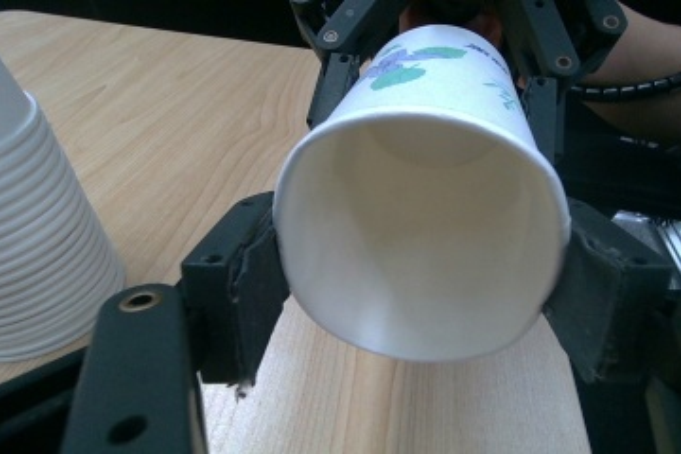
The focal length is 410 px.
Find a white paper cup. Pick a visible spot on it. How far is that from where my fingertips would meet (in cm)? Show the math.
Where the fingertips would meet: at (417, 254), depth: about 11.4 cm
White paper cup: at (422, 212), depth: about 13.1 cm
Forward = object depth - fingertip depth = 13.1 - 11.4 = 1.7 cm
Right of the fingertips: about 0.3 cm
Down from the fingertips: about -1.2 cm
Distance = sqrt(forward^2 + right^2 + down^2) = sqrt(1.7^2 + 0.3^2 + (-1.2)^2) = 2.1 cm
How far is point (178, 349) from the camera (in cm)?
6.1
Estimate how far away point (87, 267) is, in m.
0.187
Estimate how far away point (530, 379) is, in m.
0.202
